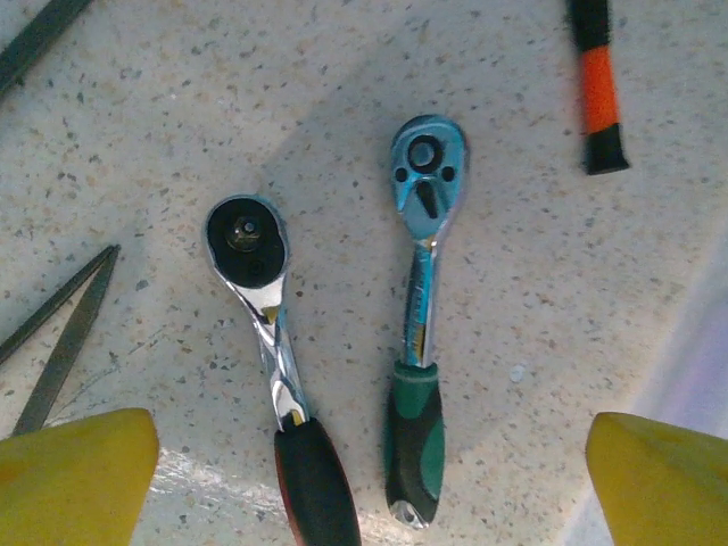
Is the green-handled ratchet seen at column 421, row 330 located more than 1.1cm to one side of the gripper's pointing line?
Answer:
Yes
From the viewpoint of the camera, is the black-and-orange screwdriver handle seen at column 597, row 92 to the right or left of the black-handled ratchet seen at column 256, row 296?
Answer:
Right
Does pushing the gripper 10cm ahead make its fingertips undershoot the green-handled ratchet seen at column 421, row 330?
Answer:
No
